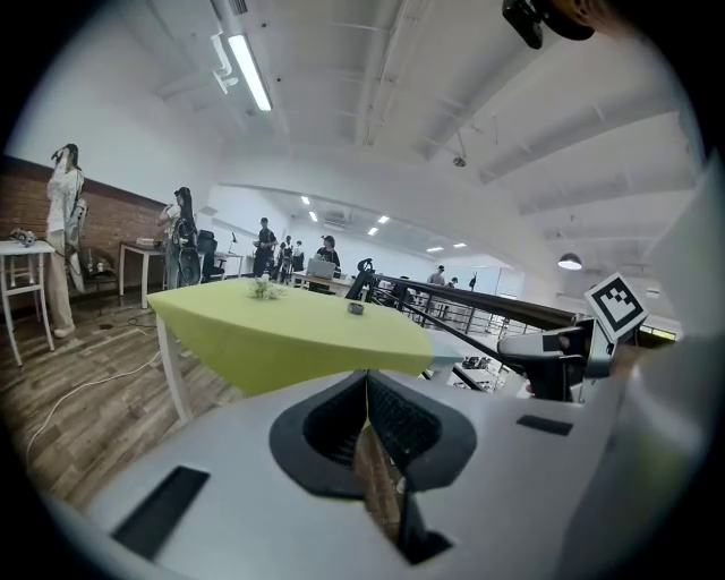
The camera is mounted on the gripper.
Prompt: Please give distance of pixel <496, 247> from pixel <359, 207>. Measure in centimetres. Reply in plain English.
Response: The distance of pixel <496, 247> from pixel <359, 207> is about 322.0 cm.

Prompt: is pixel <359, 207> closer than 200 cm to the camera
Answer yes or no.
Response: no

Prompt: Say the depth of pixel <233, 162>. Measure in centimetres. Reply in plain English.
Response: Pixel <233, 162> has a depth from the camera of 240.8 cm.

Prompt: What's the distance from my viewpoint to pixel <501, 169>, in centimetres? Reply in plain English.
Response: The camera sees pixel <501, 169> at a depth of 246.5 cm.

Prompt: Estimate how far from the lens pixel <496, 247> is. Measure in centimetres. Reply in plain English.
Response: Pixel <496, 247> has a depth from the camera of 332.7 cm.

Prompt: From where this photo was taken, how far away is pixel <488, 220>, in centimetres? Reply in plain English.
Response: The z-distance from the camera to pixel <488, 220> is 321.7 cm.

